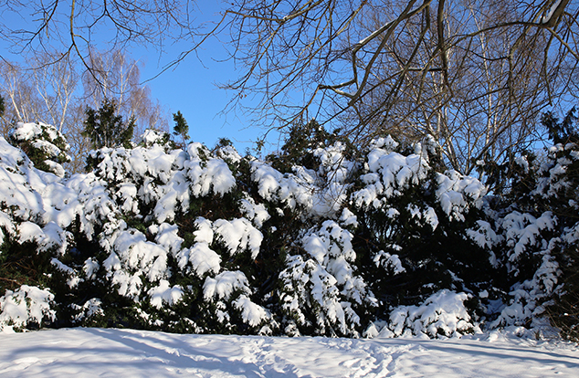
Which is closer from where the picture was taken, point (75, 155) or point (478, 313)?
point (478, 313)

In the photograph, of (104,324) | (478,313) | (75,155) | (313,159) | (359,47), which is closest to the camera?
(359,47)

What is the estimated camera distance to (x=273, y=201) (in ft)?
23.4

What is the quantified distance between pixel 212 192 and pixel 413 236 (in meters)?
3.66

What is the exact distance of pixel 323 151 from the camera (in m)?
8.20

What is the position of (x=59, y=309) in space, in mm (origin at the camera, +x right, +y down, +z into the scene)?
(-3481, 1836, 6026)

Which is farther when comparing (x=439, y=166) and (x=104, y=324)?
(x=439, y=166)

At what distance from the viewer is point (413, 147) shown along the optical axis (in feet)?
29.4

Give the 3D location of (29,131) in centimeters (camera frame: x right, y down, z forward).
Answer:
(-535, -117, 825)

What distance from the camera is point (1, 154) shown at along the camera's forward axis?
5989 millimetres

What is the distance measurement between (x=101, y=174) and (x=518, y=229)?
739cm

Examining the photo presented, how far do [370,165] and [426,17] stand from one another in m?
4.23

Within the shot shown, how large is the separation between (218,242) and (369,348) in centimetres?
279

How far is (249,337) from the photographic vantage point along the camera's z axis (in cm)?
562

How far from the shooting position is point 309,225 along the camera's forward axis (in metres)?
7.60

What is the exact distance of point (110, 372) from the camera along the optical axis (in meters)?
3.79

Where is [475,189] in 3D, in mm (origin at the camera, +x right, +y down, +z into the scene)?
(3465, 12, 7529)

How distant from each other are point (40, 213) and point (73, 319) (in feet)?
5.49

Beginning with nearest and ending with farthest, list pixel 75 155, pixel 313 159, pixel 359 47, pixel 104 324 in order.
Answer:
pixel 359 47, pixel 104 324, pixel 313 159, pixel 75 155

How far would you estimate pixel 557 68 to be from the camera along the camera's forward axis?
3.59 meters

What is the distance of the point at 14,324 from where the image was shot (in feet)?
17.3

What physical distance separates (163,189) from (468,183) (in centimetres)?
555

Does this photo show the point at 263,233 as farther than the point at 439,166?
No
